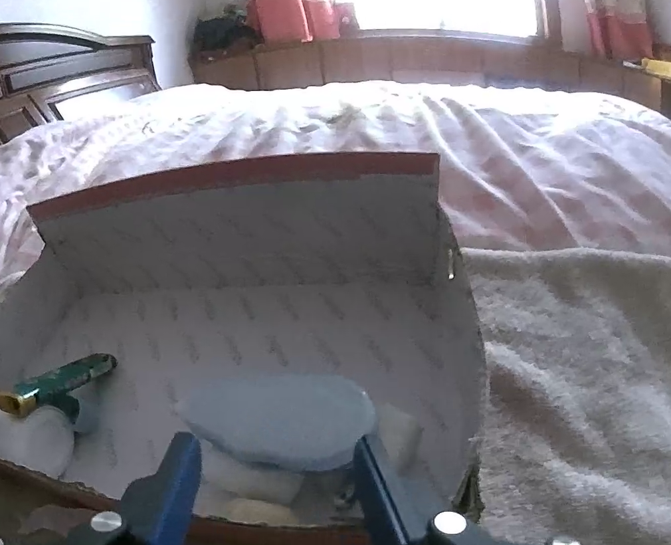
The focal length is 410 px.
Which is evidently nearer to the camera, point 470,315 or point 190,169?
point 470,315

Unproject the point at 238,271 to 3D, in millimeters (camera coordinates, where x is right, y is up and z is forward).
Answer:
(-63, 1, 262)

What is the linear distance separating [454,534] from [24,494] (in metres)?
0.222

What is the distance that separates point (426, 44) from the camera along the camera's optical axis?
78.48 inches

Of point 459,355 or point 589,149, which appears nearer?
point 459,355

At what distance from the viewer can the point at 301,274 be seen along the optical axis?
0.849 ft

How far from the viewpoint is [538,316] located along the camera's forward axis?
0.743 feet

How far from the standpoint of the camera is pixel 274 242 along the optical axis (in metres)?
0.245

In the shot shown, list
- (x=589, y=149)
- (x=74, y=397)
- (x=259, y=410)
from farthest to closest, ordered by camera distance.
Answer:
(x=589, y=149), (x=74, y=397), (x=259, y=410)

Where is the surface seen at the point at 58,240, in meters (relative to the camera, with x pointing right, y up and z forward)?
(-0.203, 0.031, 0.252)

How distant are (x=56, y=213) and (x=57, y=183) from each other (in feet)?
1.436

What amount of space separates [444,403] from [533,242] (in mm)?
170

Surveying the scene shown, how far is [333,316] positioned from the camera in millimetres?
239

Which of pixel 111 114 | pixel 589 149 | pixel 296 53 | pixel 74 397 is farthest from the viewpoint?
pixel 296 53

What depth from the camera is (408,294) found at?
0.247 meters

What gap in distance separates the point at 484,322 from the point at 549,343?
41 mm

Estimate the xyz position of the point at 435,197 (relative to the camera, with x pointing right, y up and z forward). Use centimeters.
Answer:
(5.3, 4.0, 21.0)

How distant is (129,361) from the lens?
225mm

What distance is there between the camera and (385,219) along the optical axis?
22.5cm

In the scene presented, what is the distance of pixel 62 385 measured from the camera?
169 mm

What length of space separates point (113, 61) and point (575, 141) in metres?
1.808

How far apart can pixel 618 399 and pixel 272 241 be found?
221mm

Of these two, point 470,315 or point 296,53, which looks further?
point 296,53
